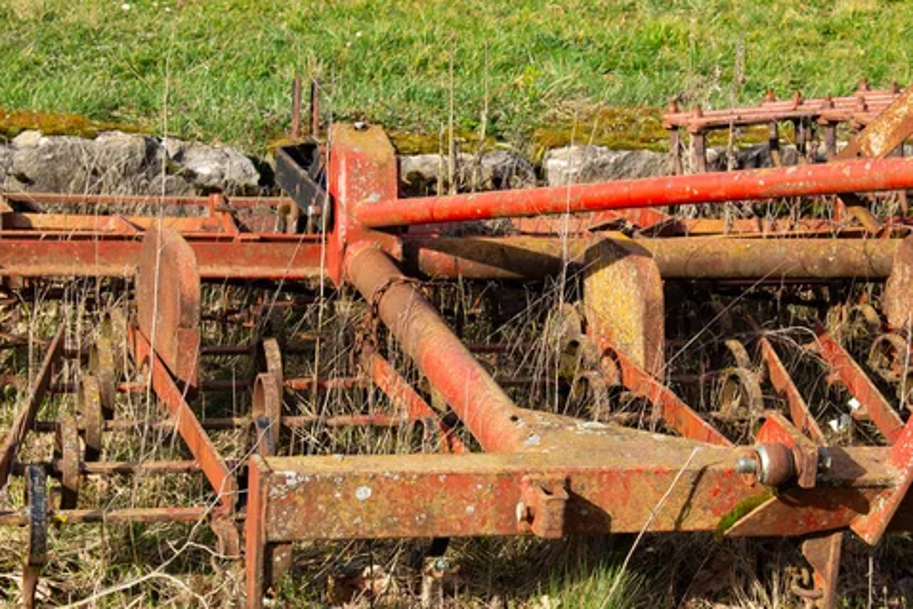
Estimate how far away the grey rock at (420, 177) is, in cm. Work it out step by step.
Endpoints: (399, 174), (446, 174)
True span ≈ 24.3 cm
Apparent span = 446 − 399 = 47 px
Focal length ≈ 1510 px
Depth = focal length × true span / apparent span = 1510 × 24.3 / 47 = 780.7 cm
